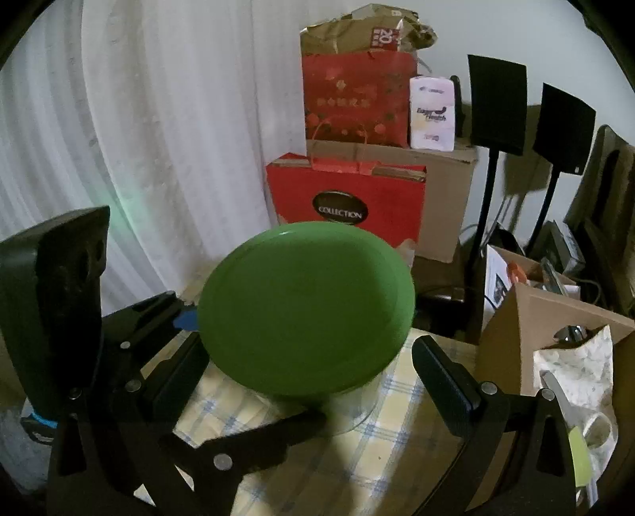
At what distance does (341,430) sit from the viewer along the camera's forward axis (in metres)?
0.151

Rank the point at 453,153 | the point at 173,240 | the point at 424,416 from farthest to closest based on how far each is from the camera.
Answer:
the point at 453,153
the point at 173,240
the point at 424,416

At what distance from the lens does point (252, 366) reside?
0.274 ft

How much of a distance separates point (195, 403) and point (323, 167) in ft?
1.430

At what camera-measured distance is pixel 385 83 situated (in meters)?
0.361

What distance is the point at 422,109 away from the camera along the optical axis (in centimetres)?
38.4

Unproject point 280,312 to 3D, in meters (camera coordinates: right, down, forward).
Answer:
(-0.013, 0.020, 0.099)

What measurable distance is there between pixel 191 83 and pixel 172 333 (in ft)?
1.086

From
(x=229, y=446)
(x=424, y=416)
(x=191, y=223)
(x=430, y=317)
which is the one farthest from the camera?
(x=430, y=317)

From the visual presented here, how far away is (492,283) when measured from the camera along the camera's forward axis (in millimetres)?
405

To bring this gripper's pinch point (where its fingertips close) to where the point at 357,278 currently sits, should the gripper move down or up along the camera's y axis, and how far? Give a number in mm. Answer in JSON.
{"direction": "up", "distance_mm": 30}

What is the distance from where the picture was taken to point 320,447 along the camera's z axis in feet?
0.534

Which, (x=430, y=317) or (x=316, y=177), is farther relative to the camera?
(x=430, y=317)

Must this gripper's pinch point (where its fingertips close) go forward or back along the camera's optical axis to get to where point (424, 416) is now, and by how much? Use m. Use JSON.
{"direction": "forward", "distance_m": 0.038}

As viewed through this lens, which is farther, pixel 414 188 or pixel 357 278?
pixel 414 188

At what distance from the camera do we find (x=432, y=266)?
54.2 centimetres

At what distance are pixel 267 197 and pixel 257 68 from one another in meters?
0.293

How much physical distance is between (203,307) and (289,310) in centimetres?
4.3

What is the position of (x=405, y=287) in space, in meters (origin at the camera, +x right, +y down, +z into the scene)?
(0.040, 0.010, 0.098)

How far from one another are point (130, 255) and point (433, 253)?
24.57 inches

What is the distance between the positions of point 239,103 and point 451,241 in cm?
51.2

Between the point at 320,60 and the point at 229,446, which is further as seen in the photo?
the point at 320,60

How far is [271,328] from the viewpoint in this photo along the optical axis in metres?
0.094

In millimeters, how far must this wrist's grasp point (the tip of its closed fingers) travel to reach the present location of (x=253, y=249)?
56

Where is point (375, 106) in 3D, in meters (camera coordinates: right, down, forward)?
(0.127, -0.311, 0.401)

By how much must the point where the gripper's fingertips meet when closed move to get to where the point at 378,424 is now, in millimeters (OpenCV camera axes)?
(57, 103, 42)

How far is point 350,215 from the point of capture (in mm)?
479
